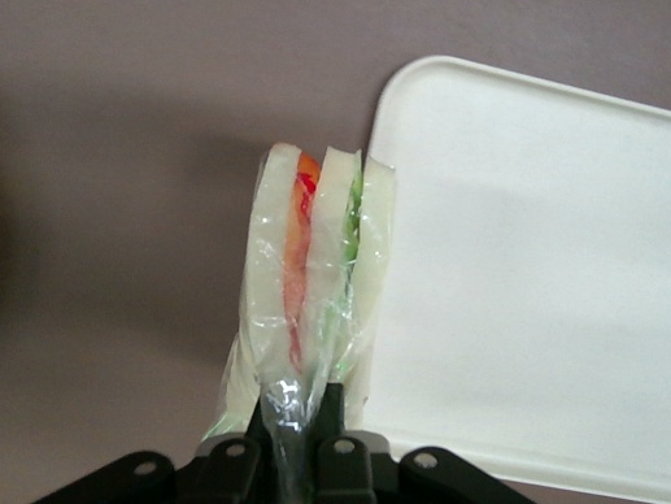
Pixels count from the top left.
Query: What's the as-the-crow-flies distance from point (113, 468) to the sandwich at (316, 274)? Answer in a sentence.
Result: Taking depth into account, point (113, 468) and the sandwich at (316, 274) are 6.5 cm apart.
Query: What's the distance to the sandwich at (316, 274) from the camera position? Answer in a sentence.
Result: Along the camera's viewing axis, the sandwich at (316, 274) is 13.9 cm out.
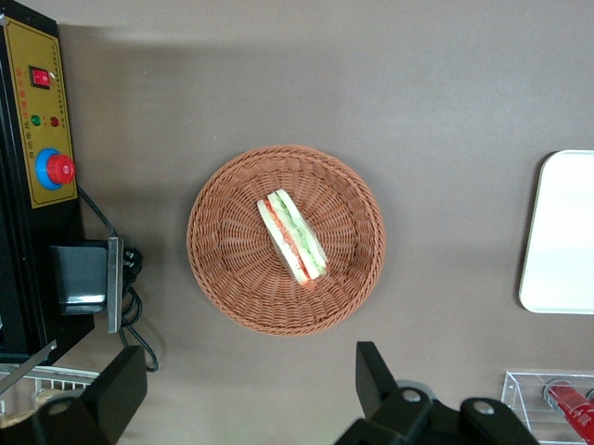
Query: What's the as-the-crow-flies distance from the basket at (223, 269) to the sandwich at (292, 236)? Answer in a sentence.
Result: Taking depth into account, the basket at (223, 269) and the sandwich at (292, 236) are 15.5 cm apart.
Query: What's the distance to the sandwich at (292, 236) from the camera position? Answer in a sentence.
Result: Along the camera's viewing axis, the sandwich at (292, 236) is 48.9 cm out.
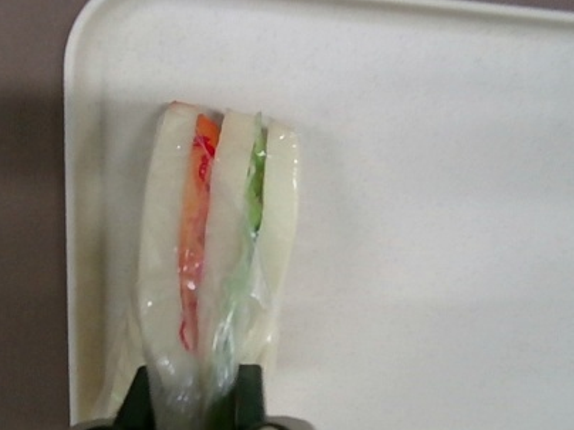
Query: What's the as-the-crow-flies distance from the tray at (495, 220) to point (328, 381)? Answer in a sentence.
Result: Taking depth into account, the tray at (495, 220) and point (328, 381) are 9.9 cm apart.
Query: What's the distance to the sandwich at (218, 249) from the camera position? Answer in a sentence.
Result: Along the camera's viewing axis, the sandwich at (218, 249) is 15.3 cm out.
